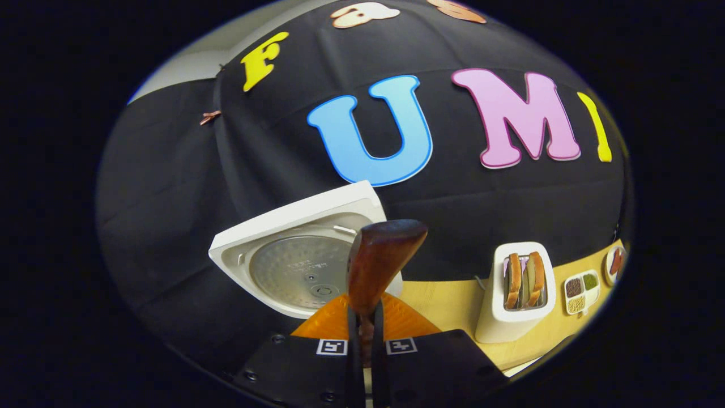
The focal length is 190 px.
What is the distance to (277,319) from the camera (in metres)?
0.713

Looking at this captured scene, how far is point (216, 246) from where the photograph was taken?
0.157 metres

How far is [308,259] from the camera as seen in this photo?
0.191 meters

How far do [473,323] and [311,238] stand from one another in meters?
0.419

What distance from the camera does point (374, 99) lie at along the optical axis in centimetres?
39.8

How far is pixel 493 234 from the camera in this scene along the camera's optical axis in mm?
408

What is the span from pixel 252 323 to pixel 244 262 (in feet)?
3.069

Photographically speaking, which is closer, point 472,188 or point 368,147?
point 472,188

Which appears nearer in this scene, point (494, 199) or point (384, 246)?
point (384, 246)

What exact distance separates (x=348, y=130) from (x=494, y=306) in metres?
0.546

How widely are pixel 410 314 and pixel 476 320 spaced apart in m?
0.376

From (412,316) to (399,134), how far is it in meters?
0.440

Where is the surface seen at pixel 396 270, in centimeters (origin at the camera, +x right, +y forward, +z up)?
(1.5, 7.8, -3.3)

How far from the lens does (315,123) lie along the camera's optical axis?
454 millimetres

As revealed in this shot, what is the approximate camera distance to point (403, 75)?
34.3 cm

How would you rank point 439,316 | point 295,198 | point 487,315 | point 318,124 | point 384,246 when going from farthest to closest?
point 295,198, point 318,124, point 439,316, point 487,315, point 384,246

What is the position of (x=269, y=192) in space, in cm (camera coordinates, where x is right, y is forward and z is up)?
(-30.2, 52.8, 5.6)

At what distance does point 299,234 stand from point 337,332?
0.121 metres

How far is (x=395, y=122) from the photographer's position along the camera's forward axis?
40.8 centimetres

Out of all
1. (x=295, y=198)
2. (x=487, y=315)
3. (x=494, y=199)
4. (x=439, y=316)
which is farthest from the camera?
(x=295, y=198)

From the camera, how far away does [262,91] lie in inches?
16.54

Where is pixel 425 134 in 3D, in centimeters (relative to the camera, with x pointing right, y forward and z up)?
(15.2, 39.4, 20.6)
